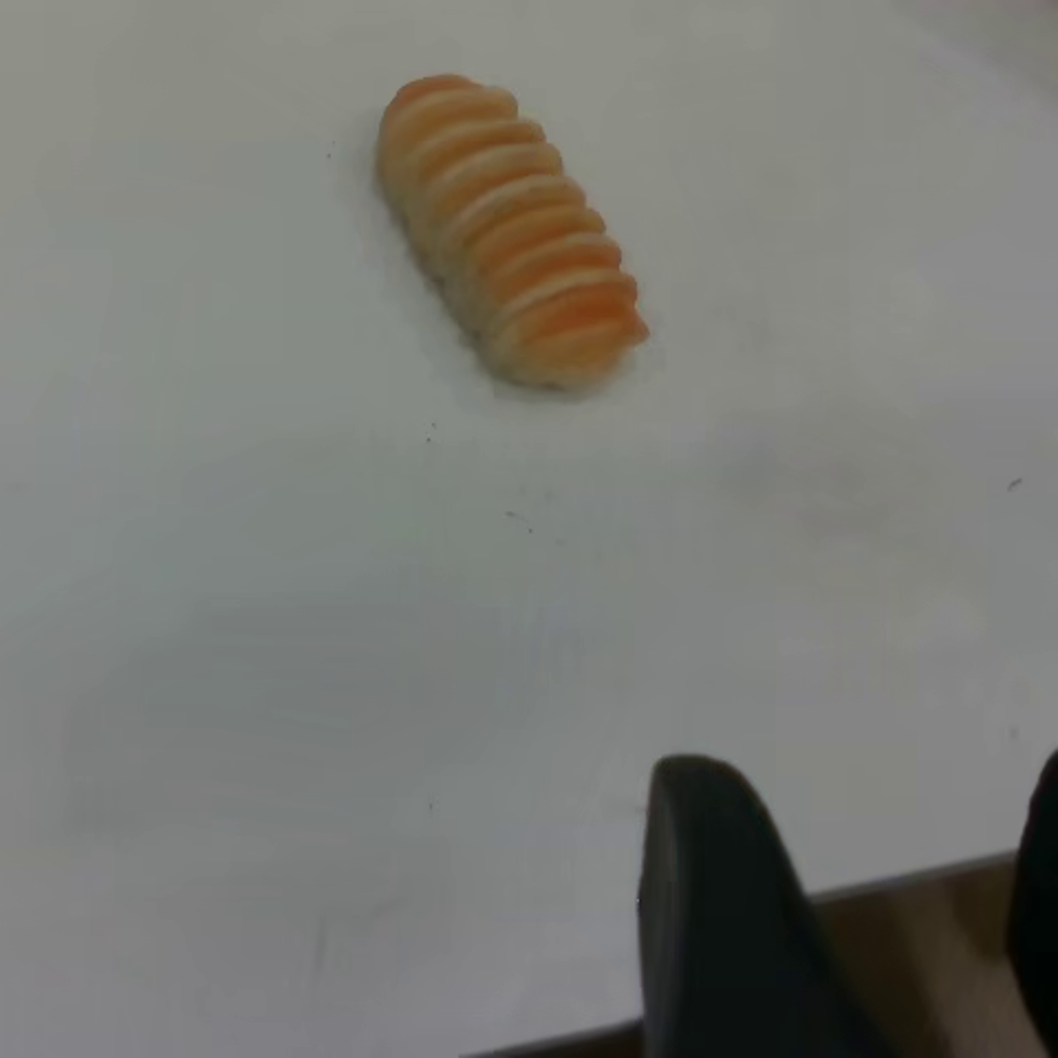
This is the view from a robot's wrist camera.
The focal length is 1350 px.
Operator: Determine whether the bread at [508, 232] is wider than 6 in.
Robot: No
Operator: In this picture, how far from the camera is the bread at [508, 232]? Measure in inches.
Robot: 19.4 in
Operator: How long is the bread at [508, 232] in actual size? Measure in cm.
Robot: 13.7 cm
